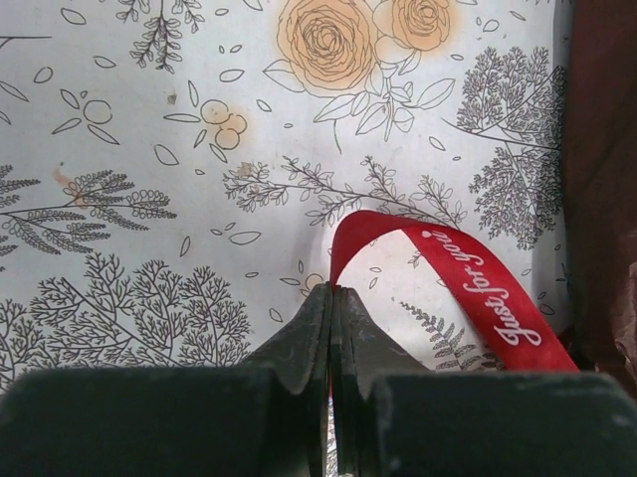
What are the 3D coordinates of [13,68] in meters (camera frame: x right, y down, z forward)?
(-0.093, -0.052, 0.135)

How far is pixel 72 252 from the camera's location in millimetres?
144

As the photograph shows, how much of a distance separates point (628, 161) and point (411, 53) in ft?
0.309

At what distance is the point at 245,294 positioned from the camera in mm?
160

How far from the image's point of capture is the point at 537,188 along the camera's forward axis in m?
0.192

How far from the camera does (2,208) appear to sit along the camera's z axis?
13.8cm

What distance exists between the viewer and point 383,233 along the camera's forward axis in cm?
16.6

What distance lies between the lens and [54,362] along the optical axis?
14.5 cm

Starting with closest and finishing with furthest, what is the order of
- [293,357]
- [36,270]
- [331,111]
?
[293,357], [36,270], [331,111]

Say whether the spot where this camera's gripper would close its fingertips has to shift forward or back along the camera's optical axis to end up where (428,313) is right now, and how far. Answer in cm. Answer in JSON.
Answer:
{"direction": "forward", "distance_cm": 3.3}

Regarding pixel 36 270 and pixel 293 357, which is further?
pixel 36 270

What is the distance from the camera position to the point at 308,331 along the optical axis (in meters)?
0.099

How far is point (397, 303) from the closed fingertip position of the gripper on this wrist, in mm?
39

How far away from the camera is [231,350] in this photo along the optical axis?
160 millimetres

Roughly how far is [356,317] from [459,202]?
0.096 metres

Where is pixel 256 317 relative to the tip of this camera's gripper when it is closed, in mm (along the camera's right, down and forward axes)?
(-30, 9, 13)

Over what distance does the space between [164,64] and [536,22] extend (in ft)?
0.519

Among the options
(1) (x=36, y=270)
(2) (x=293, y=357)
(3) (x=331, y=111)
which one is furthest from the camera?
(3) (x=331, y=111)

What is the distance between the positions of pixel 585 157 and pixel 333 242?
116 mm

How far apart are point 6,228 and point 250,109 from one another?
0.283ft

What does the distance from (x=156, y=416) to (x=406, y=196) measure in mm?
154

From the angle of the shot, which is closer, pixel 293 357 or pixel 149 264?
pixel 293 357

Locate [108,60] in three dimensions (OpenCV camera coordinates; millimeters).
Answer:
(-68, -58, 142)

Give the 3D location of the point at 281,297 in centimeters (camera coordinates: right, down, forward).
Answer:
(-1.4, 2.3, 16.4)

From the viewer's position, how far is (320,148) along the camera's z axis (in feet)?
0.535

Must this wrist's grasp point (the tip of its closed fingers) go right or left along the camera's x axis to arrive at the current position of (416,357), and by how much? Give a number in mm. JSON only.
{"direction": "right", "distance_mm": 36}
